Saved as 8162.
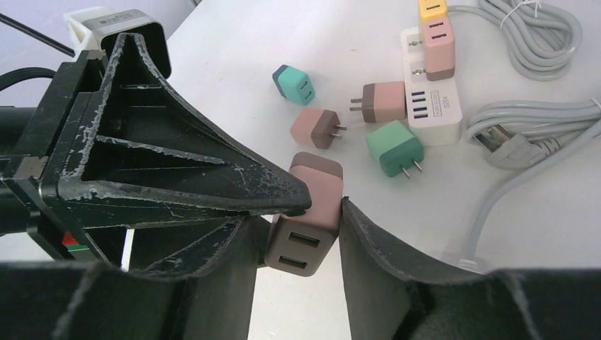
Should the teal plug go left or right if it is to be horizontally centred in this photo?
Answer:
left
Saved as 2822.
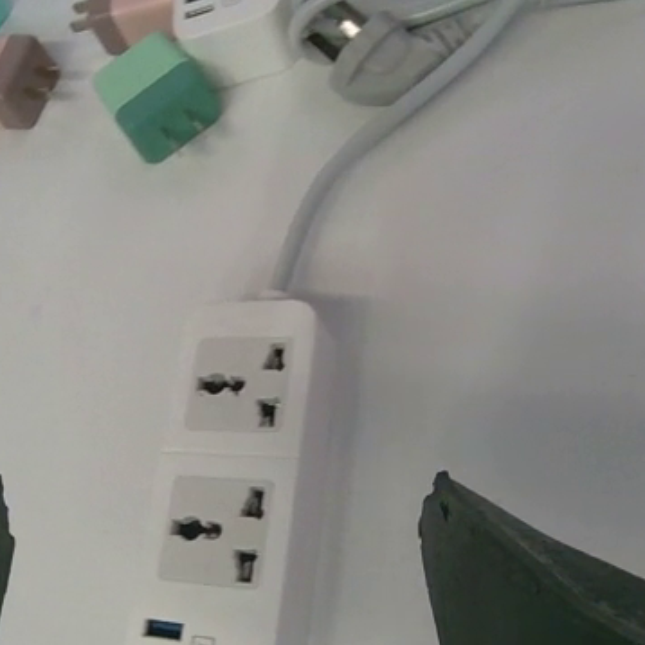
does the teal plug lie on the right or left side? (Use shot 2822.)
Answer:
left
